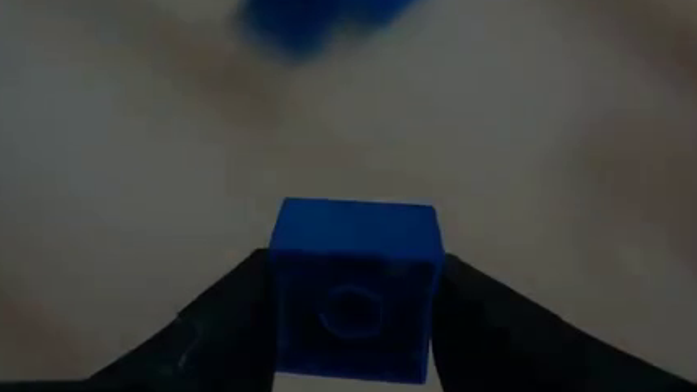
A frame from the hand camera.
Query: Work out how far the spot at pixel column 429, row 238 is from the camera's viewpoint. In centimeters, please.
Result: 9.8 centimeters
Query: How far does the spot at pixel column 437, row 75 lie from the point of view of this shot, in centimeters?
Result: 22.3 centimeters
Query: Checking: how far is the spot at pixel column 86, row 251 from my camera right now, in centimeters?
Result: 20.3 centimeters
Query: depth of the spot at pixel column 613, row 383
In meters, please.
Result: 0.060 meters
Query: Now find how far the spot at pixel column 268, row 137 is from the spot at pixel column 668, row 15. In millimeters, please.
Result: 182 millimeters
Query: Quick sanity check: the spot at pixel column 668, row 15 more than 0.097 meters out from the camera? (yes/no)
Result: Yes
